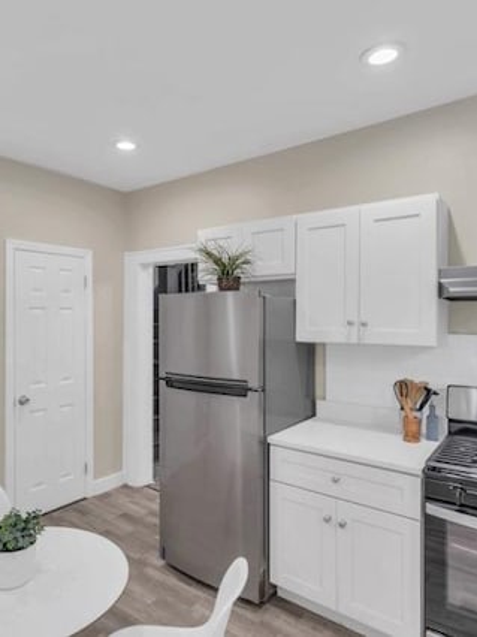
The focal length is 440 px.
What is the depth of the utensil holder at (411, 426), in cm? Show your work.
Endpoints: (410, 409), (410, 443)
Real size ≈ 17.8 cm
Size in pixels = 443 - 409 = 34 px
Depth = focal length * real size / size in pixels = 440 * 17.8 / 34 = 230.4 cm
